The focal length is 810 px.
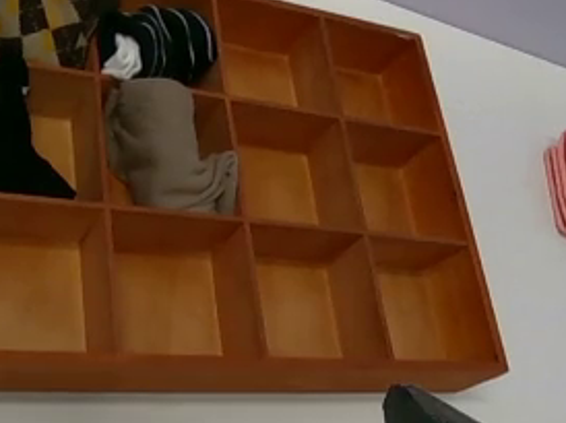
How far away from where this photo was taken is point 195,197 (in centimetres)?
46.2

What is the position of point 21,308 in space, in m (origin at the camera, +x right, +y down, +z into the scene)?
(-0.139, 0.051, 0.417)

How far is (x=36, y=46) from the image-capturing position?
1.464 feet

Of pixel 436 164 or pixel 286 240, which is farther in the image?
pixel 436 164

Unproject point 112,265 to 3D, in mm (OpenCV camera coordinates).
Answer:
(-89, 28, 414)

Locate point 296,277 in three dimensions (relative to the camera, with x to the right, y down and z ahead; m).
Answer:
(0.008, 0.043, 0.522)

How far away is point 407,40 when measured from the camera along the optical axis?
62.0 cm

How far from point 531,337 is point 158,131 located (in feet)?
1.073

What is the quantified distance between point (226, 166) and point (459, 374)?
0.633ft

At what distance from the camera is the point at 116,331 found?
405mm

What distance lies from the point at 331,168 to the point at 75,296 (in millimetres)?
199

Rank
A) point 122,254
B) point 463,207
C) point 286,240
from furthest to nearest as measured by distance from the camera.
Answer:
point 463,207, point 286,240, point 122,254

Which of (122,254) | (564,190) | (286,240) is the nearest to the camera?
(122,254)

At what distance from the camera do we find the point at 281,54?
607 millimetres

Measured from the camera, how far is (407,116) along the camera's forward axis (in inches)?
24.29

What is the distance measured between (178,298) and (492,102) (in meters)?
0.370

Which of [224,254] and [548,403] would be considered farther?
[548,403]

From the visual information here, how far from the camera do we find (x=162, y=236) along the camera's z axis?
0.460 meters

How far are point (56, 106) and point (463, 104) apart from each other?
36.0 centimetres

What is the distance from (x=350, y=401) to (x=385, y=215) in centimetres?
14.5

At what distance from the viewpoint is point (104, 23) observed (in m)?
0.472

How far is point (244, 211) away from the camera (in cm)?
46.8
